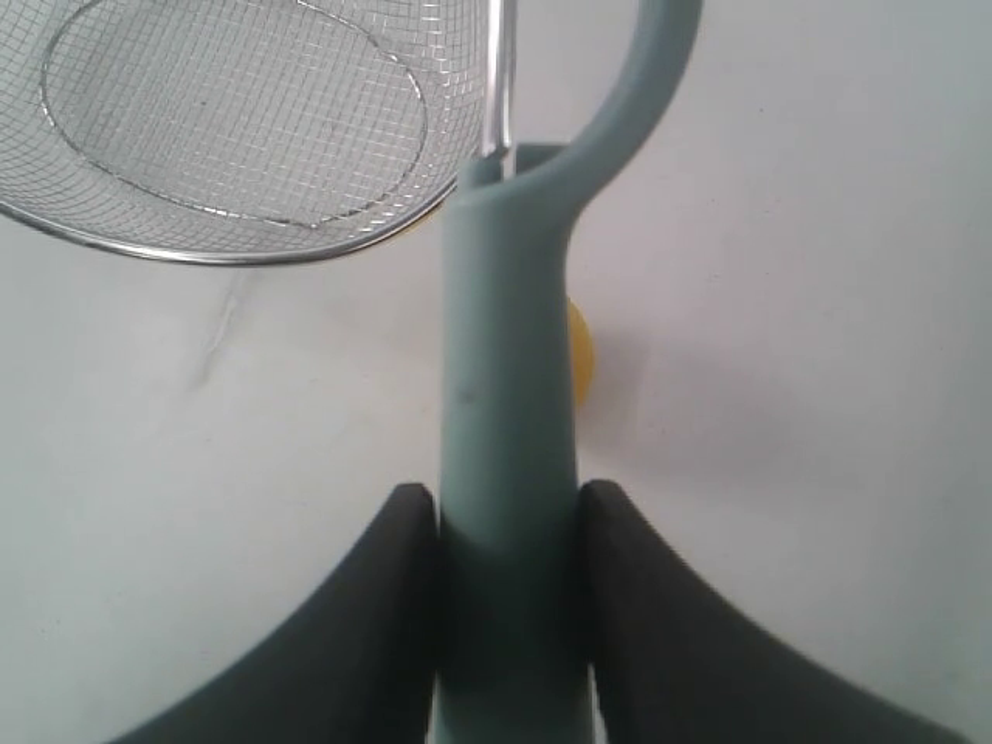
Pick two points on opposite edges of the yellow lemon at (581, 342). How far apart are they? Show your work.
True size ≈ 3.9 cm
Opposite edges: (579, 310), (586, 396)
Apparent size = √((586 - 579)² + (396 - 310)²) = 86 px
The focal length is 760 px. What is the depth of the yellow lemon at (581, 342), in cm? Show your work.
Distance = focal length × true size / apparent size = 760 × 3.9 / 86 = 34.5 cm
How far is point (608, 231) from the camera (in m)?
0.378
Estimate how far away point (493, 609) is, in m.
0.105
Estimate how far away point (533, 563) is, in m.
0.106
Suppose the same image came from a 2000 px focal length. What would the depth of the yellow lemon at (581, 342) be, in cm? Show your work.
Distance = focal length × true size / apparent size = 2000 × 3.9 / 86 = 90.7 cm
